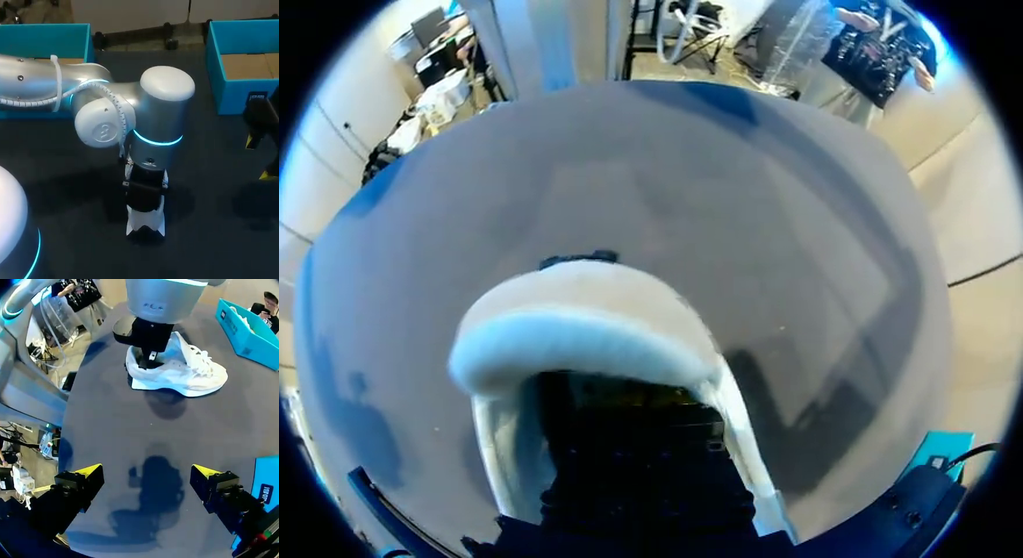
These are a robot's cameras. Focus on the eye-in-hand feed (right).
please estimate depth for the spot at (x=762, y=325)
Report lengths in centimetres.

About 15.6 centimetres

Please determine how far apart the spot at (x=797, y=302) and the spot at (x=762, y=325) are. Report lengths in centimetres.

About 3.8 centimetres

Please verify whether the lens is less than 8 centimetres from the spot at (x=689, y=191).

No

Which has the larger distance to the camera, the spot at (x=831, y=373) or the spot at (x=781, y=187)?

The spot at (x=781, y=187)

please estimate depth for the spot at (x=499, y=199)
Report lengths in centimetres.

About 15.5 centimetres

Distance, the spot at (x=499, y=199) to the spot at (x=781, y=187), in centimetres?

About 23.7 centimetres

